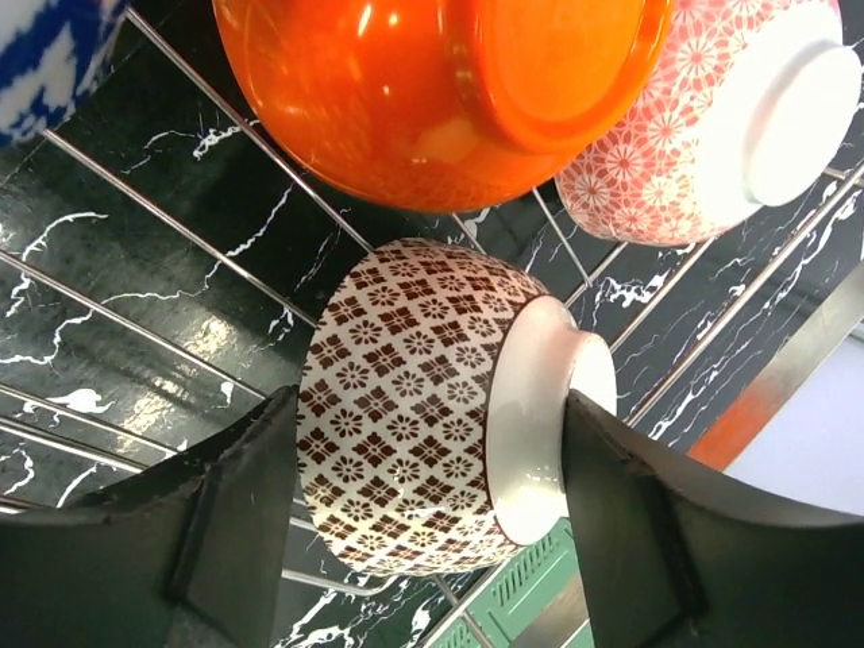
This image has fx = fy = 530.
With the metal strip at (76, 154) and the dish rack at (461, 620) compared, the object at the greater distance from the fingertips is the dish rack.
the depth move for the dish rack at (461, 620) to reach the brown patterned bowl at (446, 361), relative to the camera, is closer
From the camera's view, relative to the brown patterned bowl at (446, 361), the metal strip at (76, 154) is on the left.
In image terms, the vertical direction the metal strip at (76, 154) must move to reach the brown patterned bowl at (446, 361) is down.
